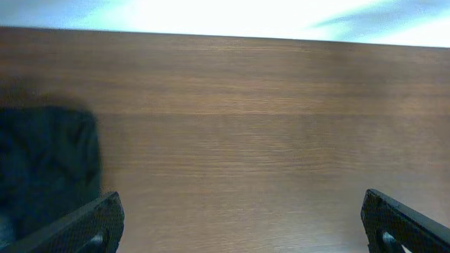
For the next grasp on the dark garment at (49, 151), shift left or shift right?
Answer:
Left.
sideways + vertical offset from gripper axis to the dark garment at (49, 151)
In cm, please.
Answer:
Move 25.7cm to the left and 11.1cm down.
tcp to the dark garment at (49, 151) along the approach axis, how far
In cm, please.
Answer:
Something like 19.8cm.
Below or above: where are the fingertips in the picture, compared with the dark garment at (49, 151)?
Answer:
The fingertips appear below the dark garment at (49, 151) in the picture.
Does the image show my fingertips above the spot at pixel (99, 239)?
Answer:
Yes.
